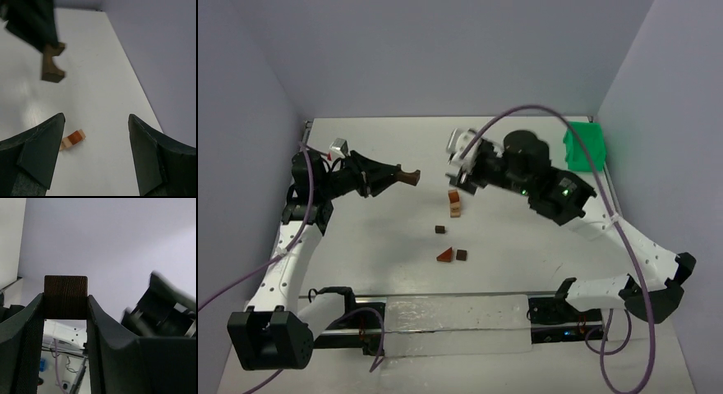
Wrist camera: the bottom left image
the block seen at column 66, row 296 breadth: 3cm
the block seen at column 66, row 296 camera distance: 14cm
